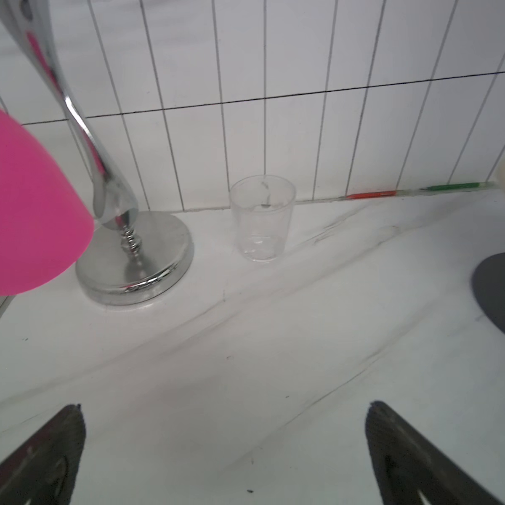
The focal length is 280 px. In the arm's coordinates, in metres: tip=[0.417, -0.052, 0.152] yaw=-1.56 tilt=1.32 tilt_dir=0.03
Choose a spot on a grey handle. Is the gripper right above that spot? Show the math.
Grey handle: at (115, 207)
Going straight down, the gripper lands at: (235, 504)
Offset right in the picture ≈ -0.119 m
Offset up in the picture ≈ 0.234 m
Picture right, in the arm's axes = (cos(yaw), sin(yaw)) = (cos(-1.56), sin(-1.56)) = (0.011, -1.000)
Picture up, in the arm's axes = (-sin(yaw), cos(yaw)) = (1.000, 0.011)
Move = offset right * picture right + offset up * picture up = -0.119 * (0.011, -1.000) + 0.234 * (1.000, 0.011) = (0.233, 0.122) m
New position = tip + move = (0.417, -0.052) + (0.233, 0.122) = (0.650, 0.070) m
Length of the move = sqrt(0.233^2 + 0.122^2) = 0.263 m
Lined up (within 0.02 m)? 0.263 >= 0.02, so no
